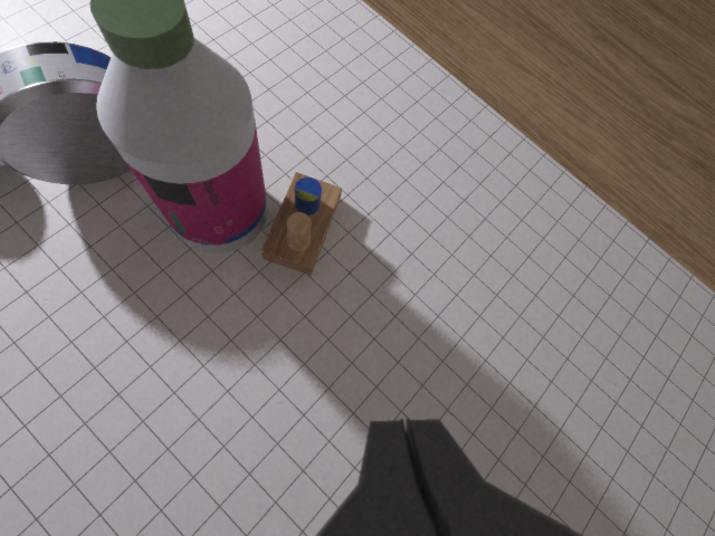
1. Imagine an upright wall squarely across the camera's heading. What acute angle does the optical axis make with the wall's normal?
Around 69 degrees
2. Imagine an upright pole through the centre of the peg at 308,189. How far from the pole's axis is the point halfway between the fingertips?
Around 139 millimeters
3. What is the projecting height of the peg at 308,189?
Around 20 millimeters
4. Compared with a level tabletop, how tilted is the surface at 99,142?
Around 90 degrees
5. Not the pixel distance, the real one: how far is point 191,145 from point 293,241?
Around 93 millimeters
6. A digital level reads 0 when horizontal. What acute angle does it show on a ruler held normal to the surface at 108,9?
Around 90 degrees
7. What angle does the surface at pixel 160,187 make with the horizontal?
Around 90 degrees
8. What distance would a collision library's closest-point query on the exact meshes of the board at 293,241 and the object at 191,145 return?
Around 8 millimeters
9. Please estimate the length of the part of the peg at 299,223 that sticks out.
Around 27 millimeters
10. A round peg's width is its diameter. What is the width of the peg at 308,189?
Around 17 millimeters
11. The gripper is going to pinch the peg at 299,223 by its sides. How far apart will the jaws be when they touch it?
Around 15 millimeters
